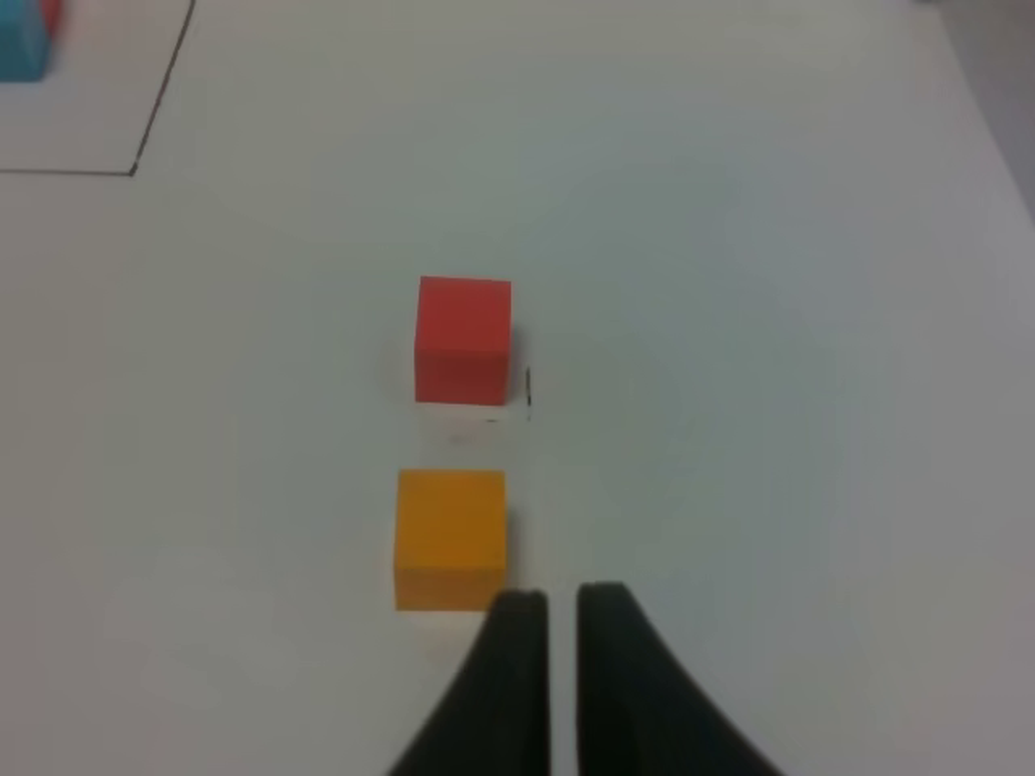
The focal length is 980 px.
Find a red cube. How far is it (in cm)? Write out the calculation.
Position in the image: (461, 348)
Opposite edges: (459, 404), (466, 279)
Apparent span = sqrt((466 - 459)**2 + (404 - 279)**2) = 125 px
True span ~ 5.5 cm
Depth = focal length * true span / apparent span = 980 * 5.5 / 125 = 43.1 cm
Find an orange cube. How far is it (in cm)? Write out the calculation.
Position in the image: (450, 513)
Opposite edges: (450, 471), (450, 610)
Apparent span = 610 - 471 = 139 px
True span ~ 5.2 cm
Depth = focal length * true span / apparent span = 980 * 5.2 / 139 = 36.7 cm
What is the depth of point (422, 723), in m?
0.350
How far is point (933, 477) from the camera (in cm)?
43.2
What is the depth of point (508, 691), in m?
0.091
